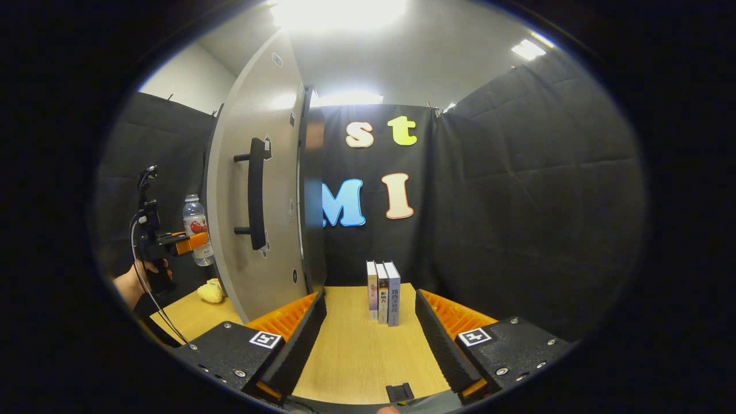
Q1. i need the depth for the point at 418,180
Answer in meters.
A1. Somewhere near 1.028 m.

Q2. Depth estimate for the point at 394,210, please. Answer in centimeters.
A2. It's about 100.8 cm away.

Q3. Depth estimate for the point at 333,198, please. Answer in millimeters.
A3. It's about 990 mm away.

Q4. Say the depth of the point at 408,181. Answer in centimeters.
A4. 102.7 cm.

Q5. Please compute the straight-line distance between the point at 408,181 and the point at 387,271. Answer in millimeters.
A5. Close to 656 mm.

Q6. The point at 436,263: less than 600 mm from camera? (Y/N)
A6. N.

